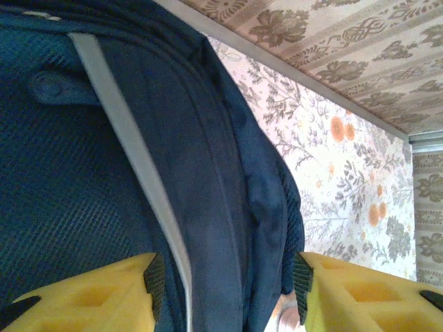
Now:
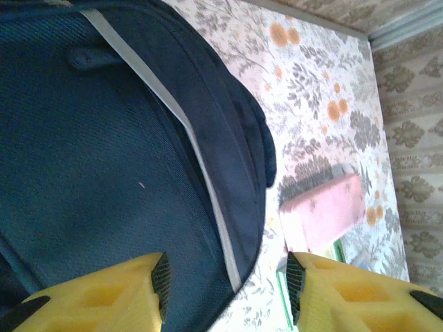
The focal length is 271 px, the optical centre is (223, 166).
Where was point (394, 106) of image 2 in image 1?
[425, 213]
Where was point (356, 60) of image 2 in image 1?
[399, 162]
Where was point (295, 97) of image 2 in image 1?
[342, 198]
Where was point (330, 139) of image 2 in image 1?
[366, 246]
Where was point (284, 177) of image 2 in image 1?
hidden
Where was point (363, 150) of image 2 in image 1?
[394, 260]
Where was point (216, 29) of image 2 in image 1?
[283, 116]
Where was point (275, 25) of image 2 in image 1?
[336, 119]
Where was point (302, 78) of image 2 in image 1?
[351, 177]
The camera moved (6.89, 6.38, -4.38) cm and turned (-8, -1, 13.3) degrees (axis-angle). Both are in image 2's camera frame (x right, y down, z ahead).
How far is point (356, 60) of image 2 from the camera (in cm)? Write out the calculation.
Match in image 1: (399, 162)
Lens distortion: small
Corrected for the turn = (399, 162) rotated by (8, 1, -13.3) degrees = (400, 81)
Parallax in x = 400 - 356 = 44 px
Pixels from centre = 400 - 223 = 177 px
Depth = (focal length × move right - pixels from centre × move ahead) / parallax = (271 × 6.89 - 177 × (-4.38)) / 44 = (1867.19 - (-775.26)) / 44 = 2642.45 / 44 = 60.1 cm
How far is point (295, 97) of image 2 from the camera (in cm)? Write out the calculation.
Match in image 1: (342, 198)
Lens distortion: small
Corrected for the turn = (342, 198) rotated by (8, 1, -13.3) degrees = (348, 131)
Parallax in x = 348 - 295 = 53 px
Pixels from centre = 348 - 223 = 125 px
Depth = (focal length × move right - pixels from centre × move ahead) / parallax = (271 × 6.89 - 125 × (-4.38)) / 53 = (1867.19 - (-547.5)) / 53 = 2414.69 / 53 = 45.6 cm
